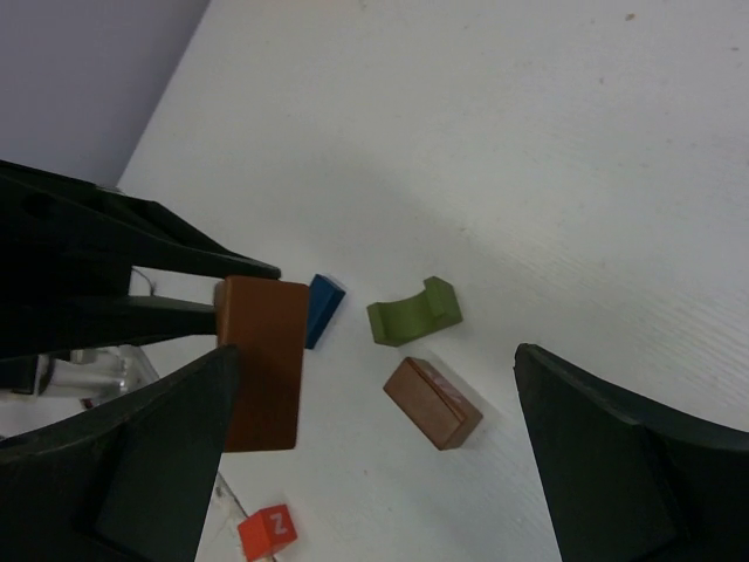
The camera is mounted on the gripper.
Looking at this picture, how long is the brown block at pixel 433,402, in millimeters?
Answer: 64
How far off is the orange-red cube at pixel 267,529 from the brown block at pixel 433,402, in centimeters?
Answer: 17.7
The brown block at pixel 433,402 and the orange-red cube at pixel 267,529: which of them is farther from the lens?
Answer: orange-red cube
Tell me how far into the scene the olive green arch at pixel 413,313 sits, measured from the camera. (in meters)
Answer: 0.338
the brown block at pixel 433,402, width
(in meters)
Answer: 0.037
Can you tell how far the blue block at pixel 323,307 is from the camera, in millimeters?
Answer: 386
